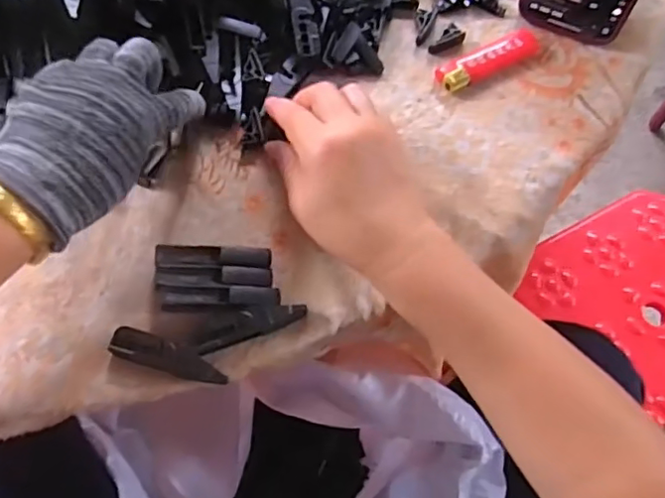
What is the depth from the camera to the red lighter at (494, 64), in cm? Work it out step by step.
Edge pixels: (438, 84), (538, 38)
Actual size across the line of sight ≈ 7.9 cm
Size in pixels = √((538 - 438)² + (84 - 38)²) = 110 px
Focal length ≈ 580 px
Distance = focal length × actual size / size in pixels = 580 × 7.9 / 110 = 41.7 cm
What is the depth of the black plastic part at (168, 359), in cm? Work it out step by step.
Edge pixels: (110, 340), (228, 379)
Actual size across the line of sight ≈ 6.9 cm
Size in pixels = √((228 - 110)² + (379 - 340)²) = 124 px
Distance = focal length × actual size / size in pixels = 580 × 6.9 / 124 = 32.3 cm
